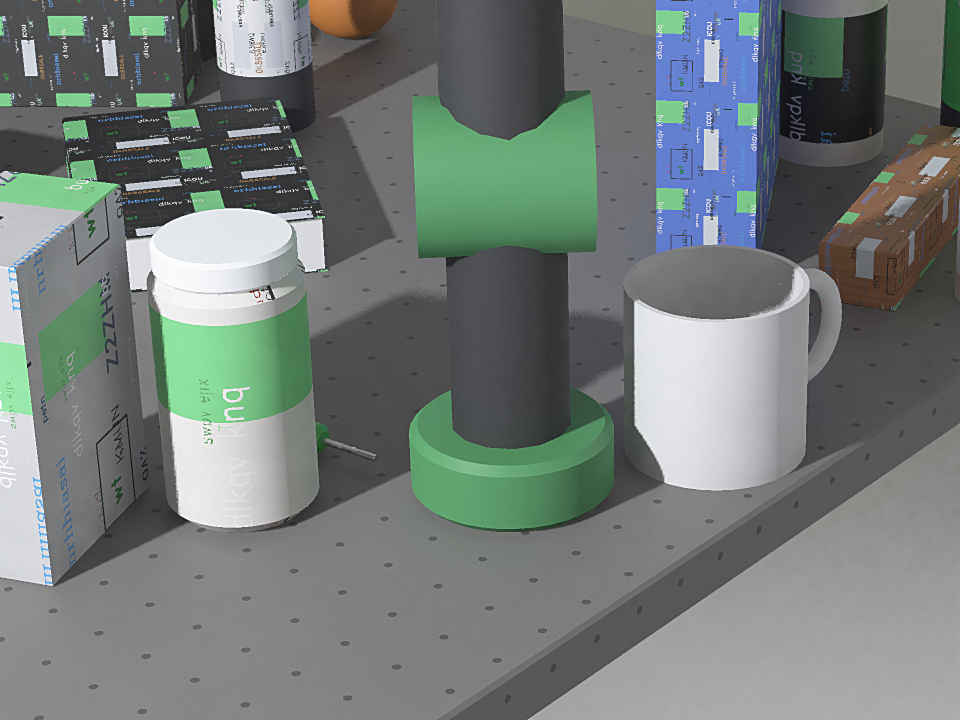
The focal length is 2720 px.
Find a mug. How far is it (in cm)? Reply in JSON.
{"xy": [721, 371], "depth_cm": 126.2}
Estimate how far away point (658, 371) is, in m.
1.275
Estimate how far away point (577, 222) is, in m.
1.203
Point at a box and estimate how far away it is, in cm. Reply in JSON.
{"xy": [64, 373], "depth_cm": 121.3}
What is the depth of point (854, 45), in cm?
161.3
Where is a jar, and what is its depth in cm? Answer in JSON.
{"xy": [233, 369], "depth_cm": 122.5}
